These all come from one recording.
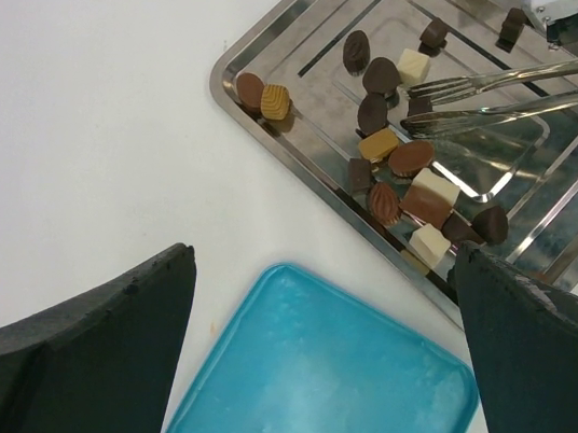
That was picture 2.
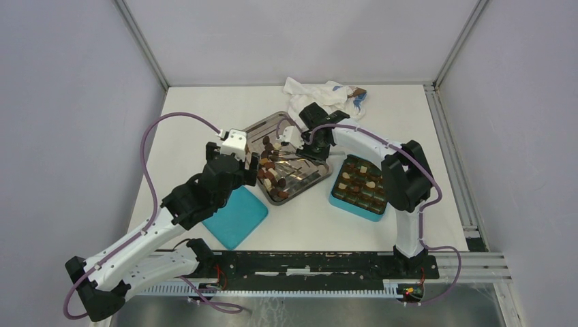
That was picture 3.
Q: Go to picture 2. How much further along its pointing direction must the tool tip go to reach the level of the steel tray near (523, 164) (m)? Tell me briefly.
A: Something like 0.174 meters.
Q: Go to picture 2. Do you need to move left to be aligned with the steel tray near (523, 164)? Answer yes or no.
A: no
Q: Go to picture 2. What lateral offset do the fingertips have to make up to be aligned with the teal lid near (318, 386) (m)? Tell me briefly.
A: Approximately 0.006 meters left.
